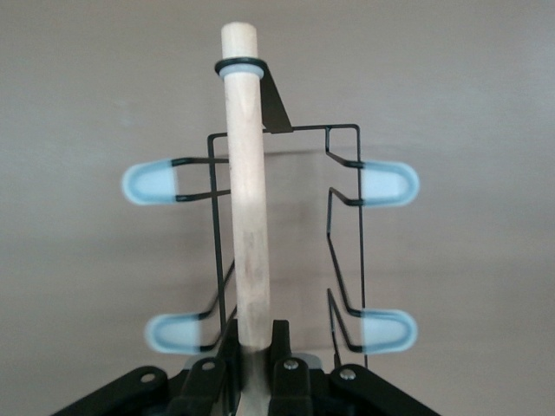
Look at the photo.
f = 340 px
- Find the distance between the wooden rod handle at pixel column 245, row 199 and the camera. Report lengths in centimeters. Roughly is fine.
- 12 cm
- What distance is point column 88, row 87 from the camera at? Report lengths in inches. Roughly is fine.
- 15 in
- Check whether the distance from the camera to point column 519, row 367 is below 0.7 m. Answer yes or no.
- Yes
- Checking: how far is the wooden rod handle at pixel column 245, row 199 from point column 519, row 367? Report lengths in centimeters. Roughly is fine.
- 45 cm
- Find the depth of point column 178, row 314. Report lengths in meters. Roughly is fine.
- 0.40 m
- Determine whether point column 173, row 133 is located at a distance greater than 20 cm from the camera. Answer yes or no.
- Yes
